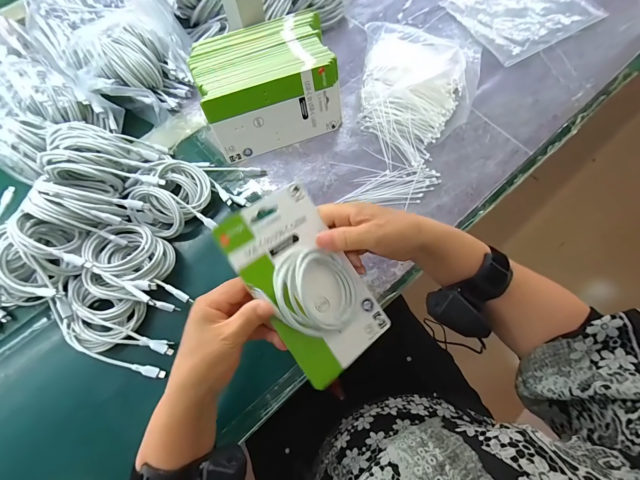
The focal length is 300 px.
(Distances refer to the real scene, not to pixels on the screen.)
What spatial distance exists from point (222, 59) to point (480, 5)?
487 mm

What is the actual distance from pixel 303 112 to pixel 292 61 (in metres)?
0.066

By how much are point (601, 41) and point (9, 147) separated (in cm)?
93.0

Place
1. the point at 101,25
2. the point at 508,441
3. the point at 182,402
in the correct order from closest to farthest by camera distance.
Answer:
the point at 508,441, the point at 182,402, the point at 101,25

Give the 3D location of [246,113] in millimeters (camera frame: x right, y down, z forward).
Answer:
(-103, -177, 418)

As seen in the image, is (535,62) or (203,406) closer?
(203,406)

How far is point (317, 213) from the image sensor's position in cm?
30.8

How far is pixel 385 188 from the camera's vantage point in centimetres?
44.0

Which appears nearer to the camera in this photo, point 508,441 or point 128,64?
point 508,441

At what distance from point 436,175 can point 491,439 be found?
32.6 cm

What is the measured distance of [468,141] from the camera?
466 millimetres

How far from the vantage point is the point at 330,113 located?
0.458 meters

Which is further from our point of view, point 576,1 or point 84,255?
point 576,1

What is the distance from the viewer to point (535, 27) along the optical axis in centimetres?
53.0

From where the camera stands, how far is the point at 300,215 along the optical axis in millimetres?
303

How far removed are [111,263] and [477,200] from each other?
50.1cm

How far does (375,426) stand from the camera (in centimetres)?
39.0

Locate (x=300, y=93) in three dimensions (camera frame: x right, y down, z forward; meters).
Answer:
(-0.028, -0.205, 0.420)

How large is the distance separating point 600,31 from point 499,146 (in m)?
0.317

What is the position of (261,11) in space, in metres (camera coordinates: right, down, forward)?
(-0.083, -0.322, 0.423)

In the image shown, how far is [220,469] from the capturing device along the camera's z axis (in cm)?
24.7

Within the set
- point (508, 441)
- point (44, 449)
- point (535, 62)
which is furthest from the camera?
point (535, 62)

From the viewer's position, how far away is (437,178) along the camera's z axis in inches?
17.52
